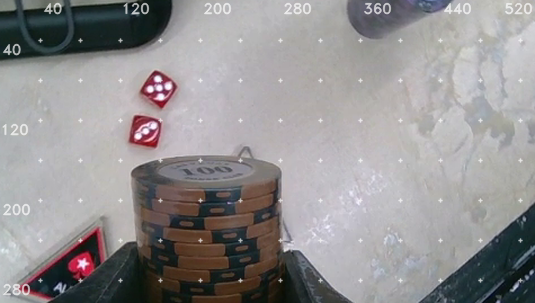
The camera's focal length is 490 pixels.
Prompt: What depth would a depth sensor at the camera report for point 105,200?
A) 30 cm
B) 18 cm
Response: A

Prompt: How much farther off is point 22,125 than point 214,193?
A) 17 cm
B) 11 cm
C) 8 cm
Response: A

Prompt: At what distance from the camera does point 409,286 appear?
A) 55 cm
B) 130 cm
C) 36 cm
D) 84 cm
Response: C

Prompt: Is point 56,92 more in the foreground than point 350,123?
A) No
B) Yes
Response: B

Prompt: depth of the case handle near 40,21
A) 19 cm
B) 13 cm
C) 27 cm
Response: C

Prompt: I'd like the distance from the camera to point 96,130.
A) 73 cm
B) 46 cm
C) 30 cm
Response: C

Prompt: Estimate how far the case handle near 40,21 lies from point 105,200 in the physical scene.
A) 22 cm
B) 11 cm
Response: B

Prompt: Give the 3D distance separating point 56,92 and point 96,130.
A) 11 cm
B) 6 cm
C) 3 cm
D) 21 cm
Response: C

